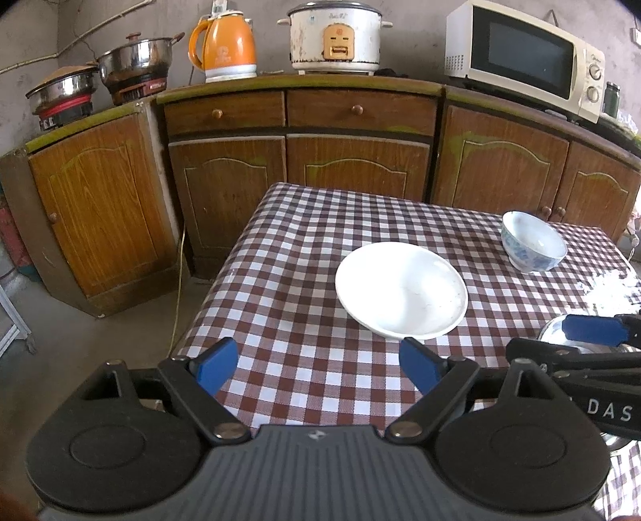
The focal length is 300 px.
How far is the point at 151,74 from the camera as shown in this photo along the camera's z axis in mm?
723

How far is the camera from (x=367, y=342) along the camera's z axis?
0.324m

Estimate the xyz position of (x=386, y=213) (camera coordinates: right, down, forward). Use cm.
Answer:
(12.4, -11.2, 54.4)

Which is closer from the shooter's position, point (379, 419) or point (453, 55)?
point (379, 419)

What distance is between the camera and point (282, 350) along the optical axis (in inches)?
12.26

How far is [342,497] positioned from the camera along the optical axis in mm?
41

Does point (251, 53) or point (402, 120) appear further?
point (251, 53)

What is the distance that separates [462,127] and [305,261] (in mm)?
515

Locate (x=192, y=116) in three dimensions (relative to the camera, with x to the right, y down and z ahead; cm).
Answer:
(-34.7, -43.0, 68.5)

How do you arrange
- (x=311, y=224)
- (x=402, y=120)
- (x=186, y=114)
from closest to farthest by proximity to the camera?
(x=311, y=224)
(x=402, y=120)
(x=186, y=114)

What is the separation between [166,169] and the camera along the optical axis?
81.2cm

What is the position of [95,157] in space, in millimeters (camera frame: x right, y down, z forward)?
(-628, -326, 619)

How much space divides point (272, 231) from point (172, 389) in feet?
1.365

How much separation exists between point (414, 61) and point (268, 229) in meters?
0.917

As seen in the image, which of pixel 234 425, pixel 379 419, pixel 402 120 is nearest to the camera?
pixel 234 425

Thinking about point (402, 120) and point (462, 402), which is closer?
point (462, 402)

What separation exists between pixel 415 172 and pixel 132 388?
75.7 centimetres

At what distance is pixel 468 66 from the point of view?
0.550m

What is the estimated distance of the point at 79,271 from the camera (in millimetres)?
752

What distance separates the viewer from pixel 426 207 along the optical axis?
577 mm

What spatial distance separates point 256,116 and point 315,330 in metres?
0.593

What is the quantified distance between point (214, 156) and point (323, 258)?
0.529 meters

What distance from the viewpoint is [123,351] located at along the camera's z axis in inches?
31.46
